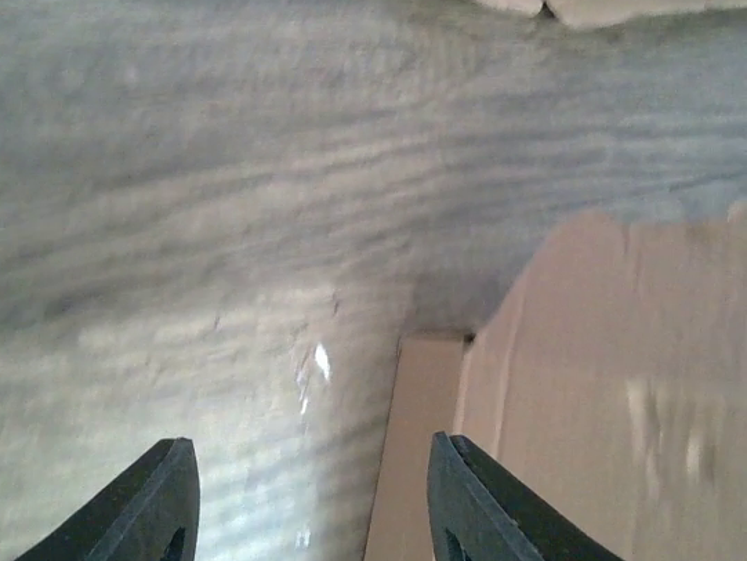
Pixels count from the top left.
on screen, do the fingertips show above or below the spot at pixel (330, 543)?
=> above
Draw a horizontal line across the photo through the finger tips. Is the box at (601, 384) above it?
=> yes
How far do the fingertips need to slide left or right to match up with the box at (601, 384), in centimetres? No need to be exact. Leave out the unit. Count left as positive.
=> -7
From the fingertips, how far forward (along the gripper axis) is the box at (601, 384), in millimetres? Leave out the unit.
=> 42
